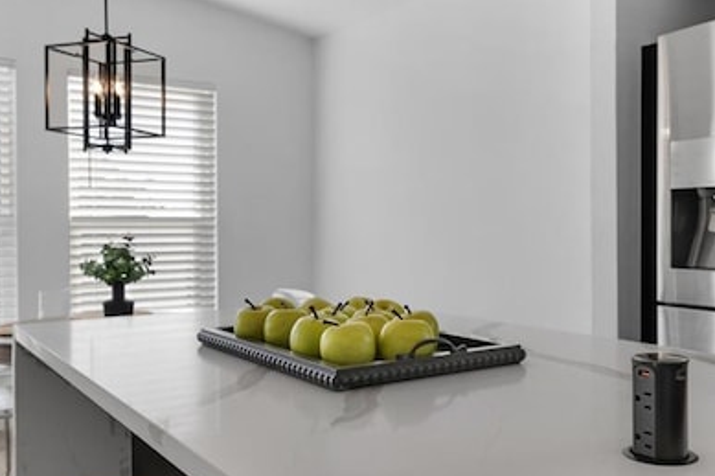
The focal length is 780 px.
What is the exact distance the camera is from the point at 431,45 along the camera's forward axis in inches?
179

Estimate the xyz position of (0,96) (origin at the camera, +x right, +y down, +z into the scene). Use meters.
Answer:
(-2.09, -0.83, 4.77)

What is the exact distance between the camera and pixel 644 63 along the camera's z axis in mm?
3051

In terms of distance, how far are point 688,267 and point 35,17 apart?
402cm

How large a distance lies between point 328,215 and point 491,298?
1.88 m

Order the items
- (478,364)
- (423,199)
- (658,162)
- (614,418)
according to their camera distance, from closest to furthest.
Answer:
(614,418), (478,364), (658,162), (423,199)

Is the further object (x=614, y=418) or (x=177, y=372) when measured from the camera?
(x=177, y=372)

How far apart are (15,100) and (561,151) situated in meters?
3.20

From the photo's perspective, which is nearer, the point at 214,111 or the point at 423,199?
the point at 423,199

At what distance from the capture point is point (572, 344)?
5.72 feet

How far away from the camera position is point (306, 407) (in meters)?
1.18

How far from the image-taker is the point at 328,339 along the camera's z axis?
1.37m

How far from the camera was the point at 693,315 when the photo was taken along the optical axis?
9.00ft

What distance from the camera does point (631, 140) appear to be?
311 cm

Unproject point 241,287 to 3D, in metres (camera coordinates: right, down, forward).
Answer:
(-0.81, 0.35, 5.59)

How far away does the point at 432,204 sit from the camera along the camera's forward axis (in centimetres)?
455

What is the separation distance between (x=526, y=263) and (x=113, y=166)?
9.13 feet

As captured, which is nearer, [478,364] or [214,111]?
[478,364]

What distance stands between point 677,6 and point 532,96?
81cm

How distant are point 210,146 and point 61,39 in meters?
1.13

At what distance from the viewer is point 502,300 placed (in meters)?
4.03

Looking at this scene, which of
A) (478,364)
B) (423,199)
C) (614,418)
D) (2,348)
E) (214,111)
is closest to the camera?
(614,418)

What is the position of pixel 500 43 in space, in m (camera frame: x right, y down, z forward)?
(0.75, -1.01, 4.02)
